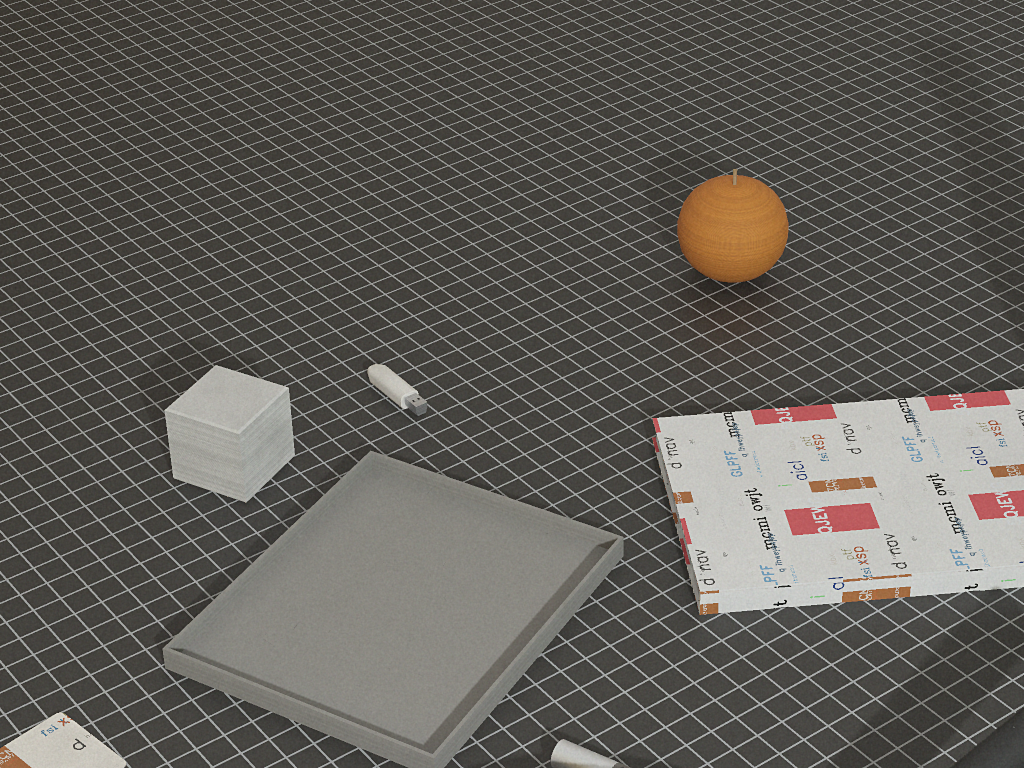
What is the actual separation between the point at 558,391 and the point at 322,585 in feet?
0.721

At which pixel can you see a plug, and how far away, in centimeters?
[396,389], 133.4 centimeters

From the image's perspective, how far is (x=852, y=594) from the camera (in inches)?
46.54

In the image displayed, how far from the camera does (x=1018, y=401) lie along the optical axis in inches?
51.34

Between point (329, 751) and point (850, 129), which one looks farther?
point (850, 129)

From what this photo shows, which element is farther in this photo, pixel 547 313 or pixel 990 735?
pixel 547 313

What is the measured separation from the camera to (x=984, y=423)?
4.223ft

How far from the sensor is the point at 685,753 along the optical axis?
1.095 metres

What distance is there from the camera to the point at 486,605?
1.183 metres

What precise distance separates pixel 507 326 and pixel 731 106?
32.5 centimetres

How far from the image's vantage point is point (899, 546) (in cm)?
119.8

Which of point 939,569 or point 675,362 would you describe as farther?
point 675,362

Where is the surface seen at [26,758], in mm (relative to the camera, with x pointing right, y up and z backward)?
(-234, -181, -1100)

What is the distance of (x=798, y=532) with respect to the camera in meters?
1.210

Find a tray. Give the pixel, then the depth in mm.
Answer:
[397, 610], 1181 mm

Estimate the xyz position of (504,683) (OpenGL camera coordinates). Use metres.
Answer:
(-0.004, -0.148, -1.126)

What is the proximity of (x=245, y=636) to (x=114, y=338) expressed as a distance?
303mm

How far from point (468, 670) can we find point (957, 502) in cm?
28.7

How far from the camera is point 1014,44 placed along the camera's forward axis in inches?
67.25
